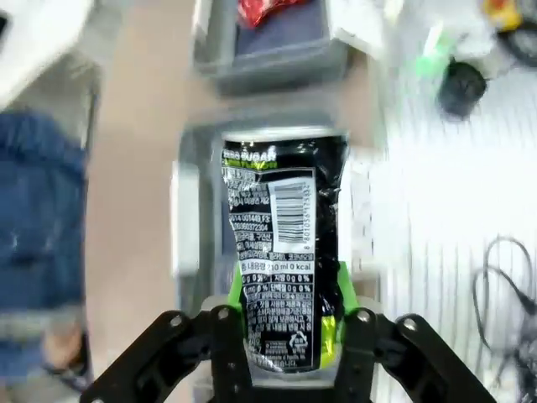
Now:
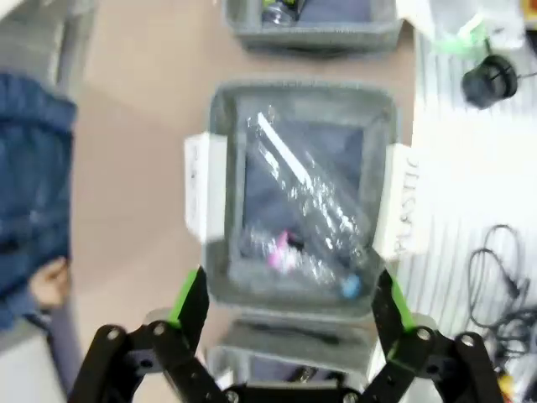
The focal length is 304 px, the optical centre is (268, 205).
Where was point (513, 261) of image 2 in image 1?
[525, 275]
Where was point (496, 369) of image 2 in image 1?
[520, 397]
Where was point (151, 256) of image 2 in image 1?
[143, 292]
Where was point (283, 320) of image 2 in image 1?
hidden
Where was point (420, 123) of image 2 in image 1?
[398, 147]
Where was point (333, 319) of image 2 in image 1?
hidden
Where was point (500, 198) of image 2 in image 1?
[496, 209]
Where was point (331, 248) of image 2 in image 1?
hidden
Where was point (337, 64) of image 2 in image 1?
[296, 98]
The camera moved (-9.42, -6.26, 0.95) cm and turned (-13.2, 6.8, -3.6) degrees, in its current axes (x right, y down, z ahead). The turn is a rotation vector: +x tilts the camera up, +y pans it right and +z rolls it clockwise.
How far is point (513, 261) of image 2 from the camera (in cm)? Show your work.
In image 1: (525, 275)
Lens distortion: too large to triangulate
Depth by eye ~ 48.5 cm
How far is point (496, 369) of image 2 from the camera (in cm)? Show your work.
In image 1: (520, 397)
Lens distortion: too large to triangulate
Depth by eye ~ 48.2 cm
